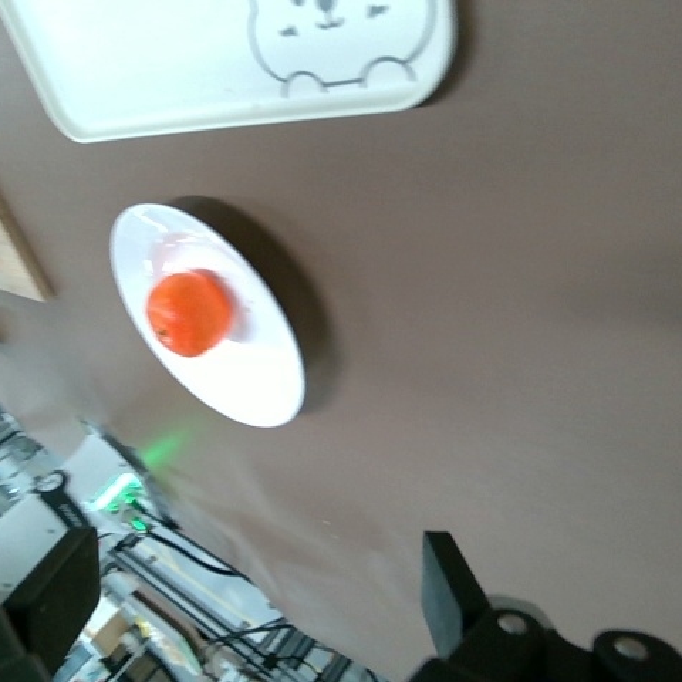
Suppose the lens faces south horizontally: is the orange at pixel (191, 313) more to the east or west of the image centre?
east
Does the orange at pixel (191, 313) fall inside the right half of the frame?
no
